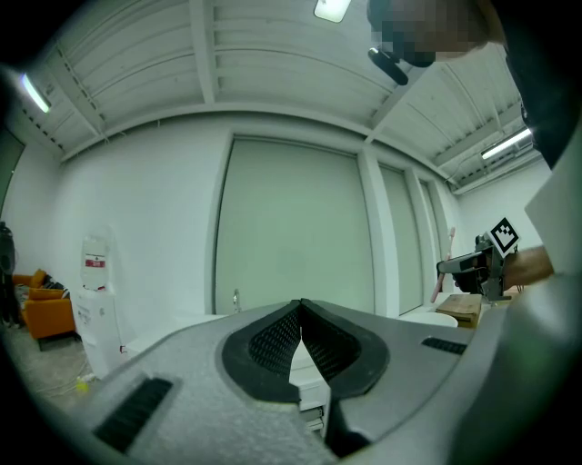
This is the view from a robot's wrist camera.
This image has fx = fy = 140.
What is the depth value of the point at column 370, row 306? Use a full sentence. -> Judging by eye, the point at column 370, row 306 is 123cm from the camera.
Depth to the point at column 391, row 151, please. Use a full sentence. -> The z-distance from the camera to the point at column 391, row 151 is 163cm.
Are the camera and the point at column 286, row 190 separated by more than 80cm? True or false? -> true
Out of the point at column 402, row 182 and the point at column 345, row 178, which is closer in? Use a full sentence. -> Of the point at column 402, row 182 and the point at column 345, row 178, the one in front from the camera's view is the point at column 345, row 178.
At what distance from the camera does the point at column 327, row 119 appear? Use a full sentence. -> Looking through the camera, the point at column 327, row 119 is about 125cm away.
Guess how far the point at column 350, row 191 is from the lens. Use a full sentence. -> The estimated depth of the point at column 350, row 191 from the camera is 148cm.
